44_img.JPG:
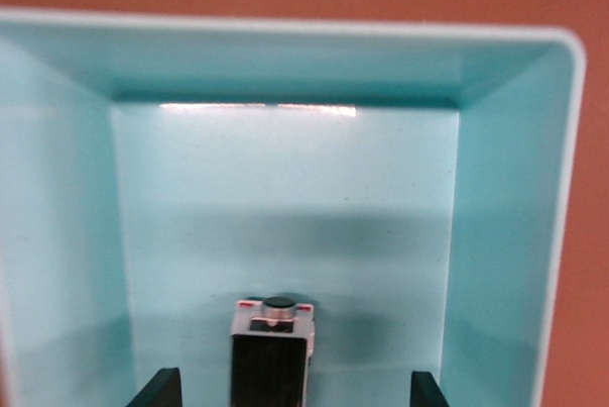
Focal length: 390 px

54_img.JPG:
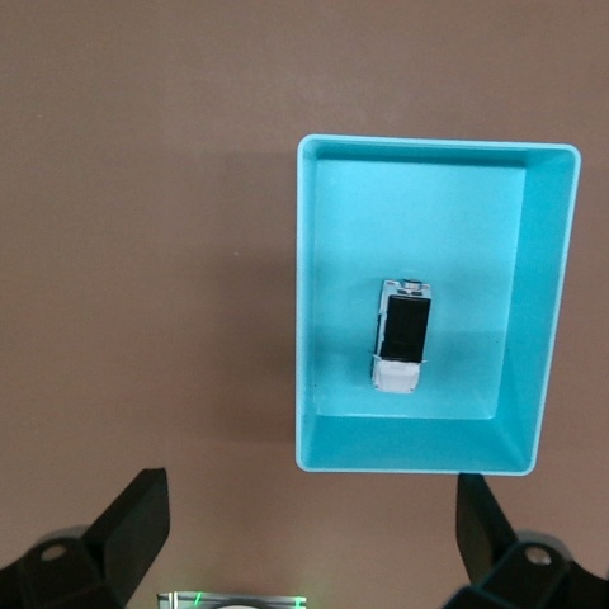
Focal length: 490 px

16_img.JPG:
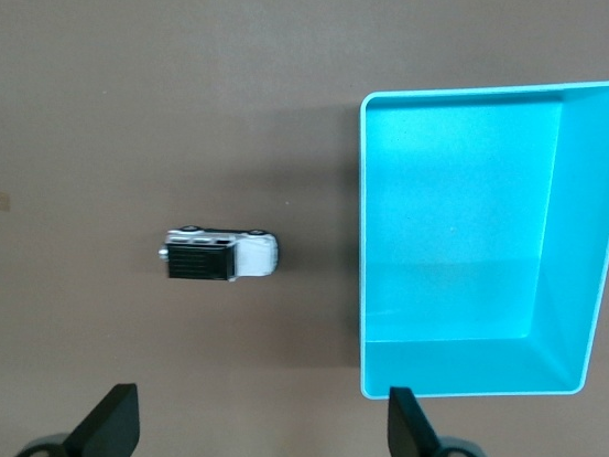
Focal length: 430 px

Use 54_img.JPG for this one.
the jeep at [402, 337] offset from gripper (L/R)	right 0.07 metres
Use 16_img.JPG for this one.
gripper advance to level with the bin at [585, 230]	0.27 metres
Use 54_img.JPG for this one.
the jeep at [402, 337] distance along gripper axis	0.34 metres
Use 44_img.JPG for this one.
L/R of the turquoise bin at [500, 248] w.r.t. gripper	right
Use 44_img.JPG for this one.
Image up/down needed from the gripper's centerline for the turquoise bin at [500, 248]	up
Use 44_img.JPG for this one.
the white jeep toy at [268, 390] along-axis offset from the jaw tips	0.05 metres
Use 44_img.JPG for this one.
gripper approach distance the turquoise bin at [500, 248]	0.05 metres
